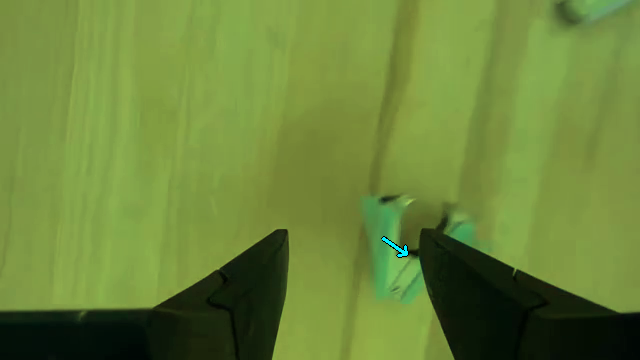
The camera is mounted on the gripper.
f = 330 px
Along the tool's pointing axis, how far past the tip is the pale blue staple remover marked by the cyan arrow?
Ignoring sideways offset, the pale blue staple remover marked by the cyan arrow is ahead of the fingertips along the gripper's axis by 0.041 metres.

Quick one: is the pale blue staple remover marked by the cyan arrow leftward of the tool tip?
no

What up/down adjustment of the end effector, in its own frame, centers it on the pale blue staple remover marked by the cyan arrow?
The up/down offset of the pale blue staple remover marked by the cyan arrow from the tool axis, in the gripper frame, is 0.032 metres down.

